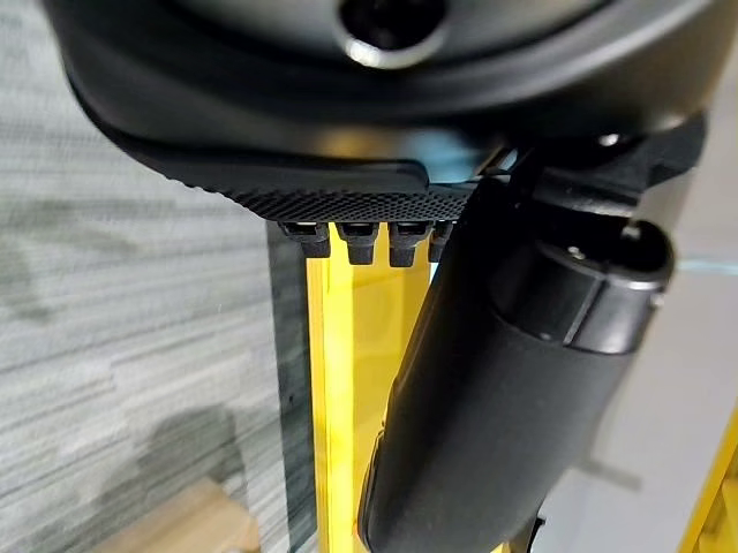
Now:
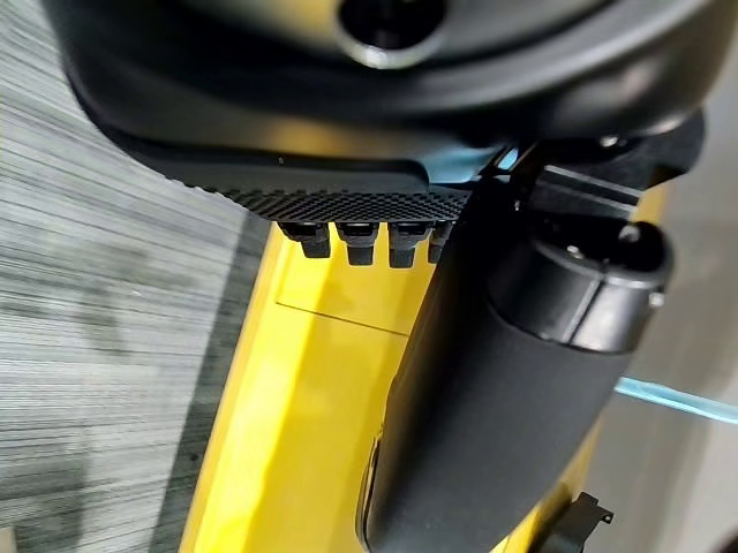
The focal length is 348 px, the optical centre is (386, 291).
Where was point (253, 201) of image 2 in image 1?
on the gripper
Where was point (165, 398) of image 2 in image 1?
[264, 370]
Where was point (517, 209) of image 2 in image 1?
on the gripper
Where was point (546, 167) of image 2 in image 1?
on the gripper
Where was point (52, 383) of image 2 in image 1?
[196, 386]
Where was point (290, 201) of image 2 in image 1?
on the gripper
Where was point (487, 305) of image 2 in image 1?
on the gripper
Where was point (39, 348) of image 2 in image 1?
[181, 369]
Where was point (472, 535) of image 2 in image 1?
on the gripper
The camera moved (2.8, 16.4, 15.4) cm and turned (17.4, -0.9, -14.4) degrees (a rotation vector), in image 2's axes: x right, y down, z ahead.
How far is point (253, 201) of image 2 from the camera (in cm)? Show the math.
Same point in image 1: it moves with the camera, so can't triangulate
Estimated depth ≈ 8.5 cm
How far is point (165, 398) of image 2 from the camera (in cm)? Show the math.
Same point in image 1: (264, 370)
Lens distortion: small
With the camera's turn undone = (264, 370) rotated by (-17.4, 0.9, 14.4) degrees = (225, 453)
Disparity in x = 225 - 165 = 60 px
Pixels from centre = 225 - 386 = -161 px
Depth = (focal length × move right - pixels from centre × move ahead) / disparity = (348 × 2.8 - (-161) × 15.4) / 60 = (974.4 - (-2479.4)) / 60 = 3453.8 / 60 = 57.6 cm
